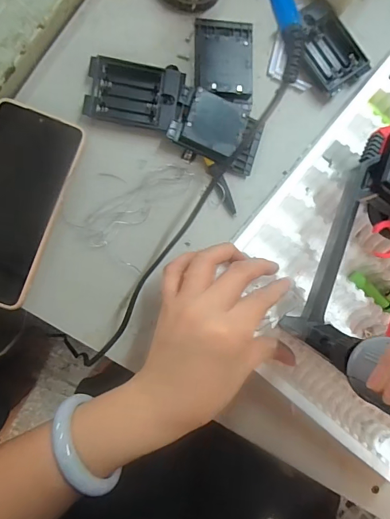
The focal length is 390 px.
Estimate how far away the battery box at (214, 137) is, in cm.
34.6
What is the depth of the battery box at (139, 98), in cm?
34.0
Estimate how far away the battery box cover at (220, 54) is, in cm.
35.2
